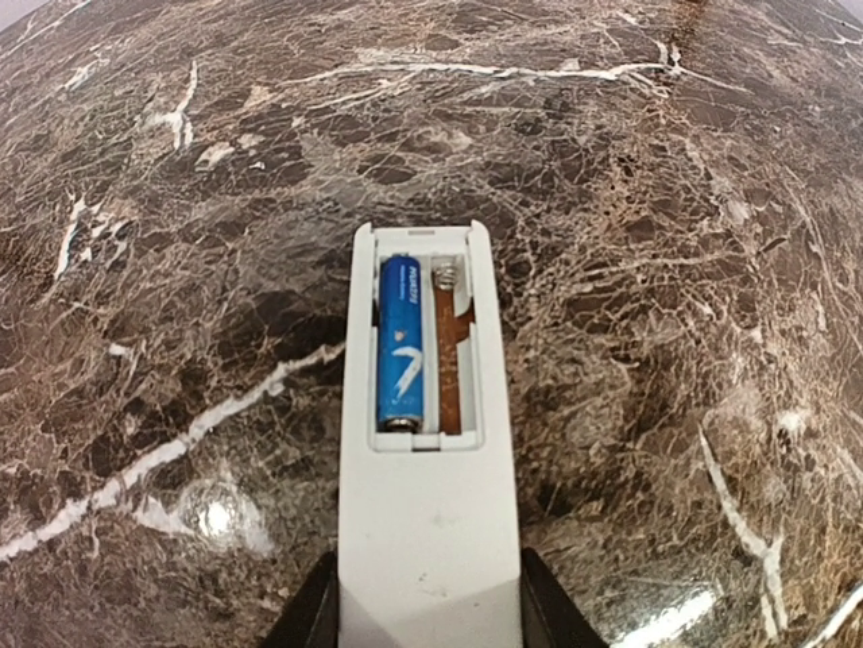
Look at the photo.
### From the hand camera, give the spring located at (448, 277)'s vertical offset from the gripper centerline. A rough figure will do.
Up: 2 in.

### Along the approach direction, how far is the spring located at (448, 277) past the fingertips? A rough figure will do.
Roughly 2 in.

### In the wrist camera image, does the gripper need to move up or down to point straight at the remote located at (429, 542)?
Up.

